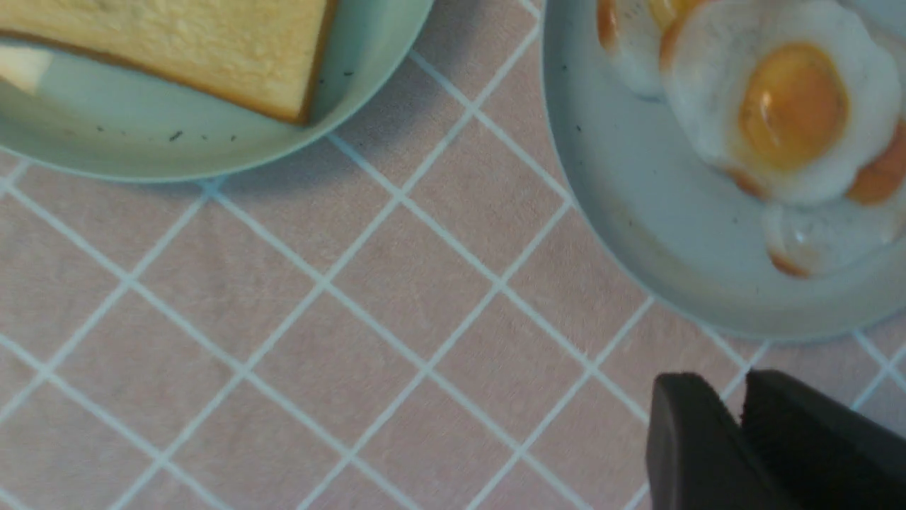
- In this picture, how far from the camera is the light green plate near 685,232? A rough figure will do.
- 25 centimetres
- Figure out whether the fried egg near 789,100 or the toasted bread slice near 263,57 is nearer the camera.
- The toasted bread slice
